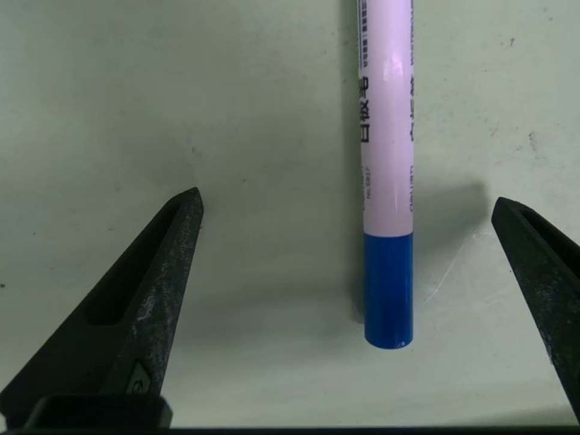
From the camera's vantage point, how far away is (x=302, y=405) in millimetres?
143

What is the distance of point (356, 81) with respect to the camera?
118mm

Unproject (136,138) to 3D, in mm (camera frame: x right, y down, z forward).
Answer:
(-46, -24, 121)

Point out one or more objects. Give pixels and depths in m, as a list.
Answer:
- whiteboard marker (388,151): 0.107 m

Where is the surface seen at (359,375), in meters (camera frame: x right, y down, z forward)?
(0.026, 0.058, 0.141)

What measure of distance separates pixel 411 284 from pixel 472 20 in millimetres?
83

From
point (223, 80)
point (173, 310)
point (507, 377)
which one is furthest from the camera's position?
point (507, 377)

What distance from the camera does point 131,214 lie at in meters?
0.127

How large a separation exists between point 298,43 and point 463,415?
0.147 m

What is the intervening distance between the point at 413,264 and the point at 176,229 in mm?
79

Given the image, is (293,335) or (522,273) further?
(293,335)

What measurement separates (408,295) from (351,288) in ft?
0.068

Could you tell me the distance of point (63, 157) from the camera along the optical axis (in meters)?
0.123

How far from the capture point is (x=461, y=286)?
0.134m

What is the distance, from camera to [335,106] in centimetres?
12.0

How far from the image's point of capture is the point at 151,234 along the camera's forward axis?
99 millimetres

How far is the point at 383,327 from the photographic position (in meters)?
0.121

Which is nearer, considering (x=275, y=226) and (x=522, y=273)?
(x=522, y=273)
